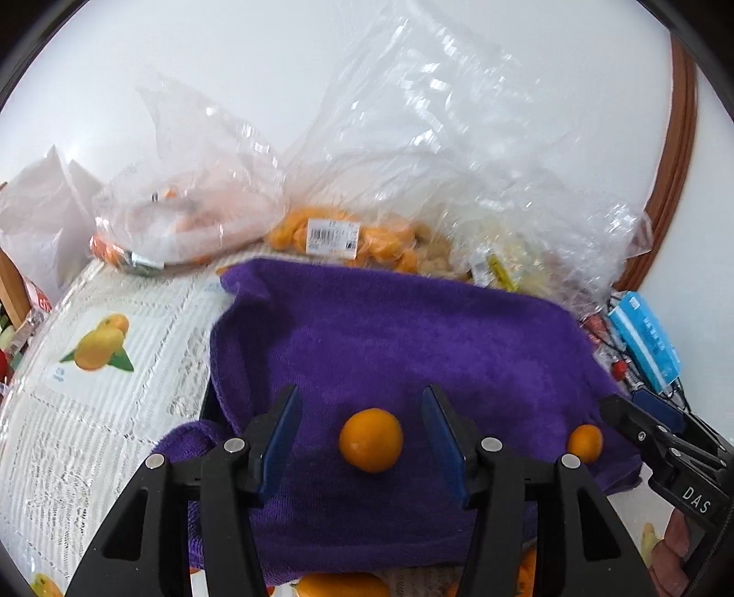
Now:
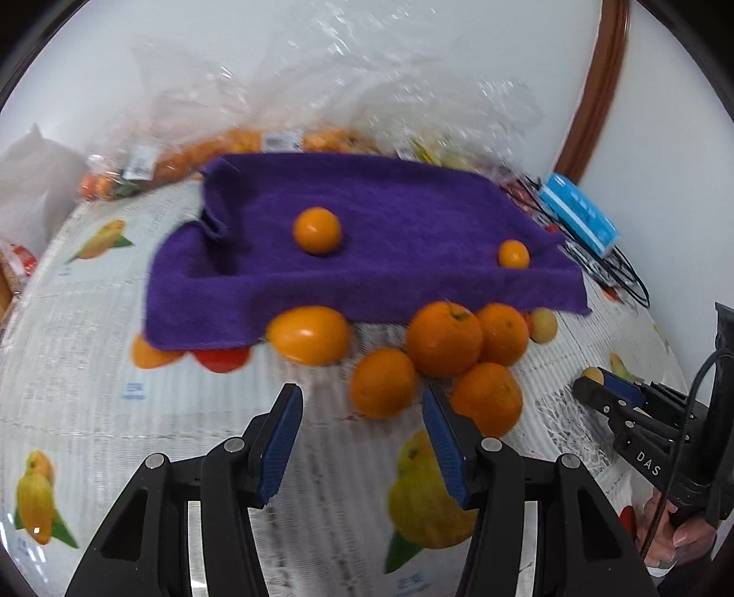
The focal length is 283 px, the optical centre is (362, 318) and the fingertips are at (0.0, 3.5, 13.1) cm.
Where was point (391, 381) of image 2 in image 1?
out of view
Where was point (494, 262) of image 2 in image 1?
[563, 446]
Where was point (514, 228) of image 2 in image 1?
[588, 387]
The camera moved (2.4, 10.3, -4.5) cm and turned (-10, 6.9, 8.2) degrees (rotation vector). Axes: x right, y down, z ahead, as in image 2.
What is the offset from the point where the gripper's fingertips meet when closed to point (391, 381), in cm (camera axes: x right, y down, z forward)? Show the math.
Match in image 1: out of view, so can't triangulate
Depth by eye ≈ 12.6 cm
Right of the camera = (x - centre x) · depth / focal length = (391 - 362) · 12.6 / 283 = 1.3 cm
Down from the camera = (y - centre y) · depth / focal length = (381 - 318) · 12.6 / 283 = 2.8 cm
Offset = (right, down, depth) - fingertips = (1.3, 2.8, 12.6) - (0.0, 3.5, 13.1) = (1.3, -0.7, -0.5) cm
Between the fingers? yes
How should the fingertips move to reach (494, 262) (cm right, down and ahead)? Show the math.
Match in image 1: (563, 446)
Lens distortion: too large to triangulate
Depth by eye ≈ 24.5 cm
Right of the camera ≈ 12.6 cm
Down from the camera ≈ -5.4 cm
Offset = (right, down, depth) - fingertips = (12.6, -5.4, 24.5) - (0.0, 3.5, 13.1) = (12.6, -8.9, 11.4) cm
Between the fingers? no
